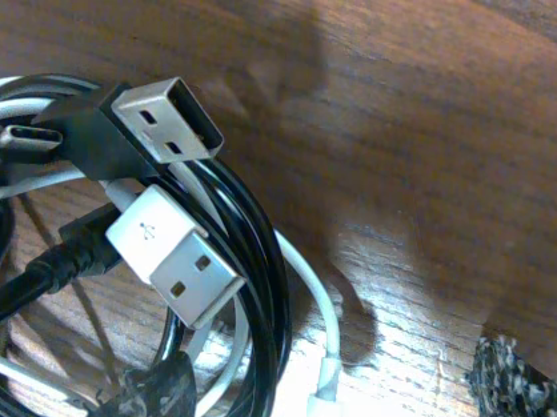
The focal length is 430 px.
> hmm, the white USB plug... left of my hand or right?
left
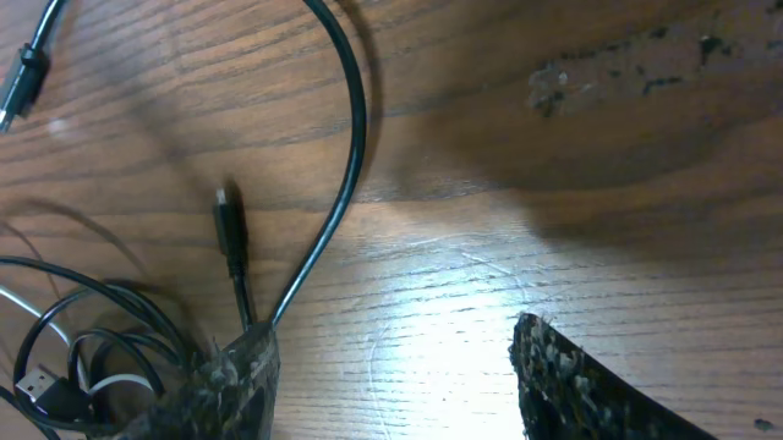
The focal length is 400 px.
> hmm, the small plug located at (x=22, y=84)... left of my hand or right?
left
